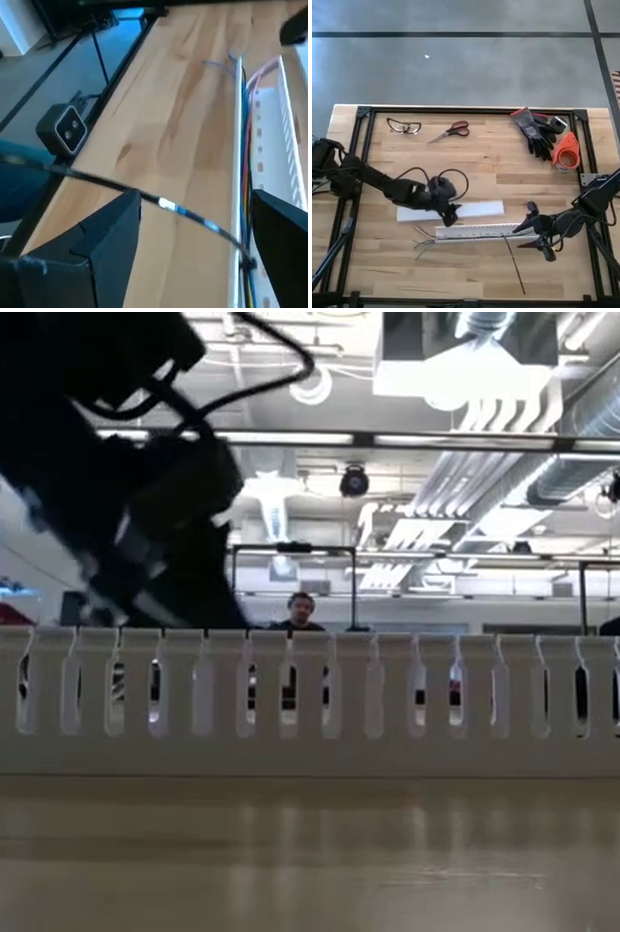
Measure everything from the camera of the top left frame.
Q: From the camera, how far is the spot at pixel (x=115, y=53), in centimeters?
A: 210.2 centimeters
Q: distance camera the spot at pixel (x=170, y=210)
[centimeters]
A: 25.9 centimeters
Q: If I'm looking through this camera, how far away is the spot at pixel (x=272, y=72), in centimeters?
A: 37.2 centimeters
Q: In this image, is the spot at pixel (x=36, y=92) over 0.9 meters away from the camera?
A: Yes
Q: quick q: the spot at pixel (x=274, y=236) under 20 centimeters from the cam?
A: Yes
